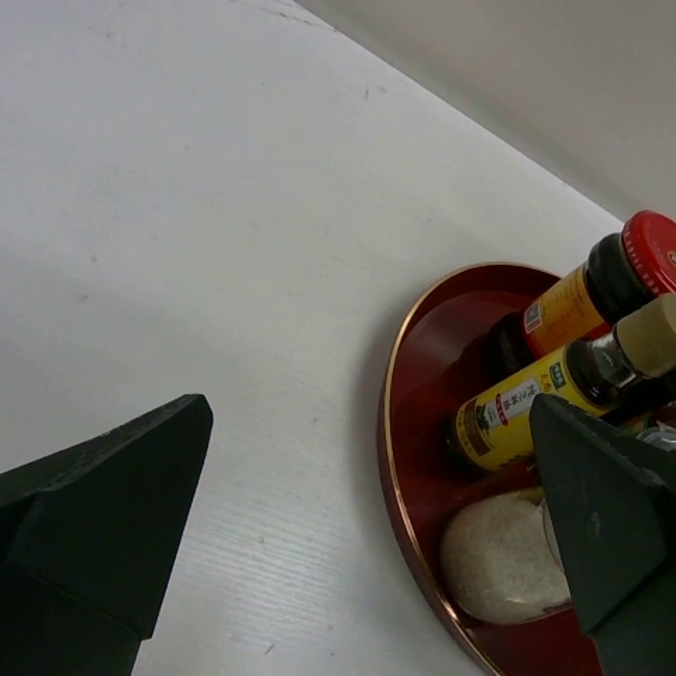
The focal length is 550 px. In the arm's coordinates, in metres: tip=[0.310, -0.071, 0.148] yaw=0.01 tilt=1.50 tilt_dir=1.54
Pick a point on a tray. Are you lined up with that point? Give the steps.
Tray: at (434, 372)
Spot straight below the gripper: (223, 531)
Offset right in the picture ≈ 0.114 m
Offset up in the picture ≈ 0.114 m
Picture right, in the arm's axes = (cos(yaw), sin(yaw)) = (cos(0.01), sin(0.01)) = (1.000, 0.010)
Picture up, in the arm's axes = (-sin(yaw), cos(yaw)) = (-0.010, 1.000)
Move = offset right × picture right + offset up × picture up = 0.114 × (1.000, 0.010) + 0.114 × (-0.010, 1.000) = (0.113, 0.115) m
Target = tip + move = (0.310, -0.071) + (0.113, 0.115) = (0.423, 0.044) m
Distance to move = √(0.113² + 0.115²) = 0.161 m
Lined up (within 0.02 m)? 0.161 ≥ 0.02, so no
